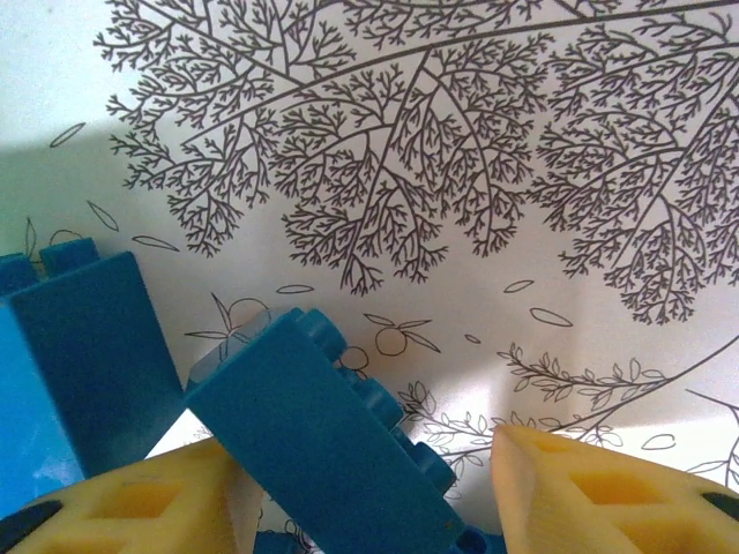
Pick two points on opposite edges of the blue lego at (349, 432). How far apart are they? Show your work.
Real size ≈ 2.5 cm
Edge pixels: (275, 499), (391, 396)
Size in pixels = sqrt((391 - 275)^2 + (499 - 396)^2) = 155 px
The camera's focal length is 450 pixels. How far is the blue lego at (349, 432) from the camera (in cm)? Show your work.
Depth = focal length * real size / size in pixels = 450 * 2.5 / 155 = 7.3 cm
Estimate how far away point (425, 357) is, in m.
0.097
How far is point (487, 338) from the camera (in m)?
0.094
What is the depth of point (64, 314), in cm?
7.4
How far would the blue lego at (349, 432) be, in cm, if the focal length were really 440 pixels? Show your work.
Depth = focal length * real size / size in pixels = 440 * 2.5 / 155 = 7.1 cm
